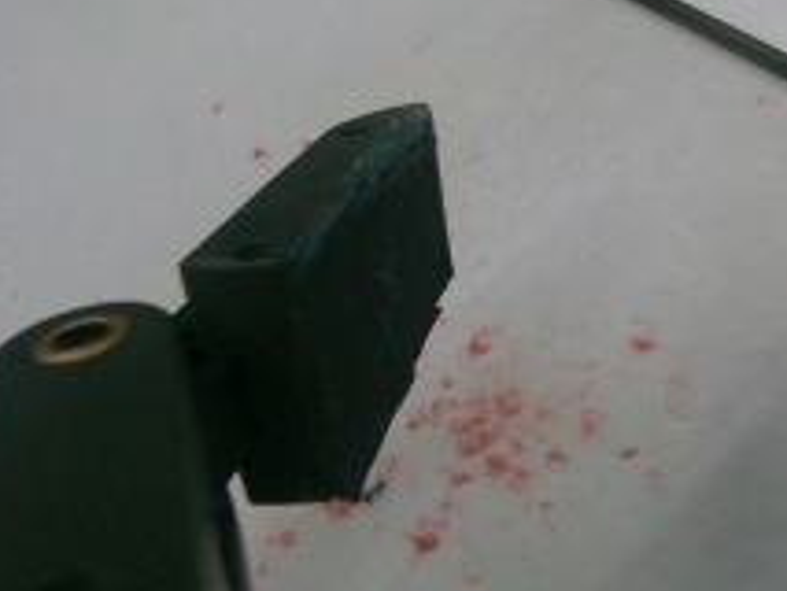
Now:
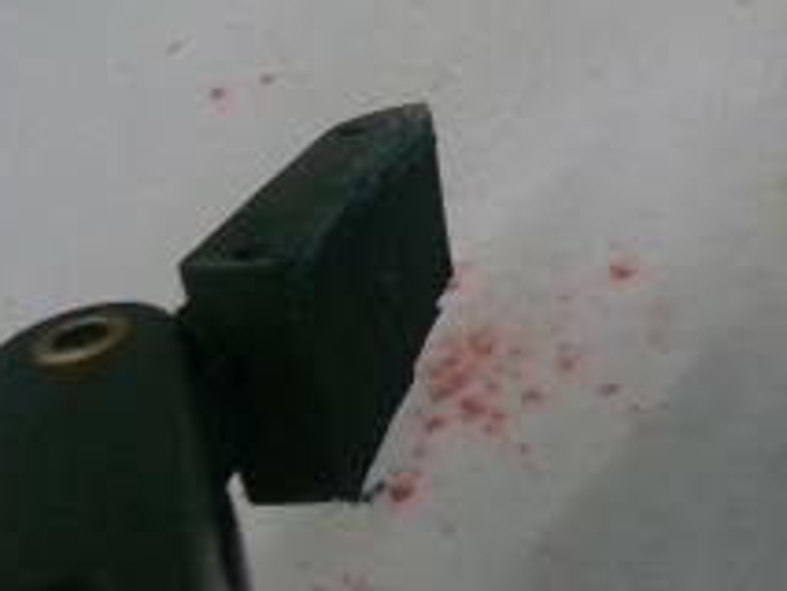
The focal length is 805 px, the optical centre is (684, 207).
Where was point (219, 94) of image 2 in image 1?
[260, 154]
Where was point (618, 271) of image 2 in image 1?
[639, 344]
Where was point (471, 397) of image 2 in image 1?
[497, 454]
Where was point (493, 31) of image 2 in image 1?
[526, 114]
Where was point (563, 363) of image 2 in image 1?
[586, 427]
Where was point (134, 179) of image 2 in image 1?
[173, 229]
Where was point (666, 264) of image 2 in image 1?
[684, 339]
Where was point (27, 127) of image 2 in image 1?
[68, 173]
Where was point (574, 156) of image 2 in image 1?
[600, 235]
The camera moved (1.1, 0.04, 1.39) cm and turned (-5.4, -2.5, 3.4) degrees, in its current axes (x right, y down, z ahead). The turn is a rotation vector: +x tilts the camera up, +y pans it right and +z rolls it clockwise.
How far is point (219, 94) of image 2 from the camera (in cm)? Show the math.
Match in image 1: (260, 154)
Lens distortion: small
With the camera's turn undone = (260, 154) rotated by (5.4, 2.5, -3.4) degrees = (296, 103)
Shift in x = 296 - 219 = 77 px
Pixels from centre = 296 - 684 = -388 px
Depth = (focal length × move right - pixels from centre × move ahead) / shift = (805 × 1.1 - (-388) × 1.39) / 77 = (885.5 - (-539.32)) / 77 = 1424.82 / 77 = 18.5 cm
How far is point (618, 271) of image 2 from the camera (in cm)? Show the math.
Match in image 1: (639, 344)
Lens distortion: small
With the camera's turn undone = (639, 344) rotated by (5.4, 2.5, -3.4) degrees = (680, 268)
Shift in x = 680 - 618 = 62 px
Pixels from centre = 680 - 684 = -4 px
Depth = (focal length × move right - pixels from centre × move ahead) / shift = (805 × 1.1 - (-4) × 1.39) / 62 = (885.5 - (-5.56)) / 62 = 891.06 / 62 = 14.4 cm
